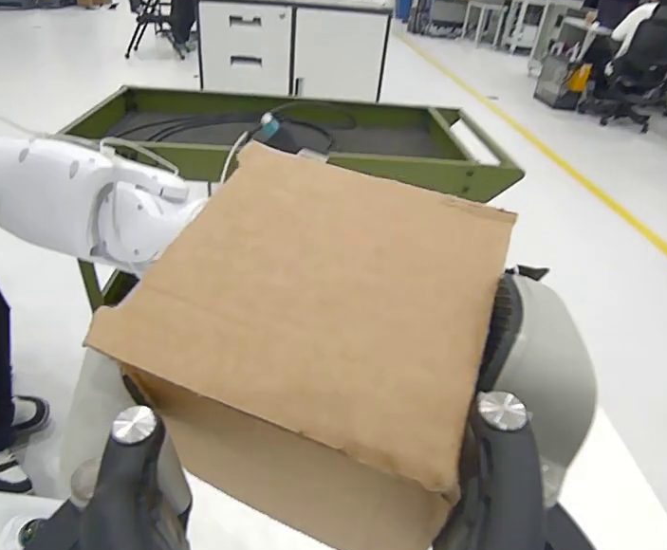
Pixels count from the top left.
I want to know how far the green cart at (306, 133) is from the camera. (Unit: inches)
36.2 inches
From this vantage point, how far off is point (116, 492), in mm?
71 millimeters
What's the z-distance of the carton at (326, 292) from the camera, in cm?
10.4 centimeters
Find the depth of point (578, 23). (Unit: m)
4.030 meters
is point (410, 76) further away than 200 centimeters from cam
Yep
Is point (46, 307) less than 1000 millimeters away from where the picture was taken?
Nope
